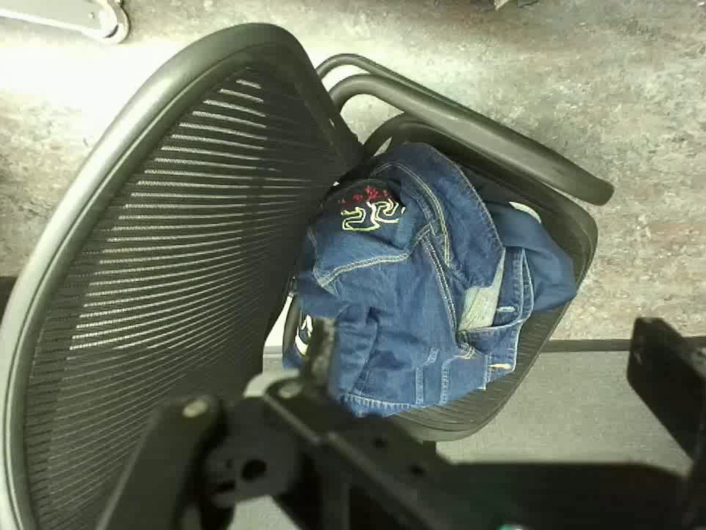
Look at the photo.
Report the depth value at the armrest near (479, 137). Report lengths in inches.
Roughly 24.1 in from the viewpoint.
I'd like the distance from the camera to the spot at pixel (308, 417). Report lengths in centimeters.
Approximately 10.7 cm.
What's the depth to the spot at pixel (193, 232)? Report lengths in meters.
That's 0.499 m.
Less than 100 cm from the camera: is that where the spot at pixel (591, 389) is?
Nope
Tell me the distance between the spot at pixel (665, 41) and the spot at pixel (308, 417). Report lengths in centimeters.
Straight line: 134.2 cm.
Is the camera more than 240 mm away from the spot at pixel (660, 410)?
Nope
